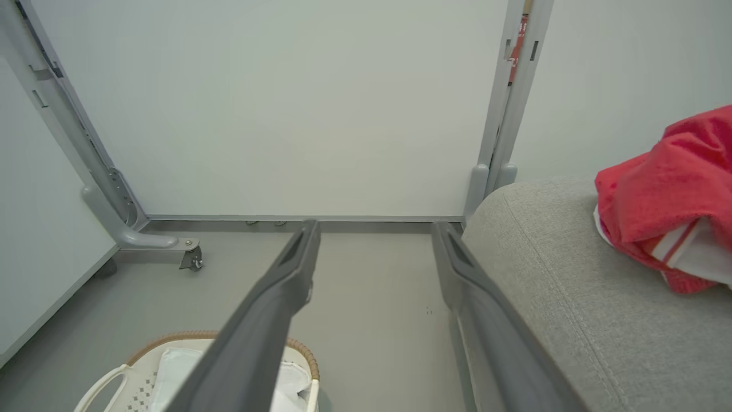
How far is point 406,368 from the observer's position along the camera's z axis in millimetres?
523

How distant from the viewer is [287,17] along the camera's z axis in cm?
53.5

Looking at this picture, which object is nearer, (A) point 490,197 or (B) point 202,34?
(A) point 490,197

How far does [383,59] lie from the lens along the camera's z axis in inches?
22.45

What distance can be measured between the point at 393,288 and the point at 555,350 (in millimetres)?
453

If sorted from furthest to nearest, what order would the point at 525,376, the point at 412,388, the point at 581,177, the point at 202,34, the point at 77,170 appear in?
1. the point at 77,170
2. the point at 202,34
3. the point at 412,388
4. the point at 581,177
5. the point at 525,376

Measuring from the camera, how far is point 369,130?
0.654 meters

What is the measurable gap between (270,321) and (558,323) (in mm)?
282

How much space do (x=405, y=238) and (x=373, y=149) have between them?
288 mm

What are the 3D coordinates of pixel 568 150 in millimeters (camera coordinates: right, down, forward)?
(480, -130, 652)

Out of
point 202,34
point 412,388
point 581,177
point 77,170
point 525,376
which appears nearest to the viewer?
point 525,376

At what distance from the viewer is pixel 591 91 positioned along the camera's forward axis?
577 mm

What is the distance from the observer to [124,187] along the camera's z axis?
0.767m

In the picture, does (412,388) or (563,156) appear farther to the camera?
(563,156)

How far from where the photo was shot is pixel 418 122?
63.8cm

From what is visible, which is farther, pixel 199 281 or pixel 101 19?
pixel 199 281

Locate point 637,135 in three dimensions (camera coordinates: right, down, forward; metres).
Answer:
(0.625, -0.159, 0.619)

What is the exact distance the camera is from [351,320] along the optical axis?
0.610 metres

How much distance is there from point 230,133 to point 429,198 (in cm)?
52.8

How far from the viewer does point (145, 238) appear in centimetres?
72.1

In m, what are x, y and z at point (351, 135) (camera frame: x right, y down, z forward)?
(-0.032, -0.164, 0.665)

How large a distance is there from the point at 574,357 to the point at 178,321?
28.84 inches

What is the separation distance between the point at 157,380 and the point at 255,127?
1.713ft
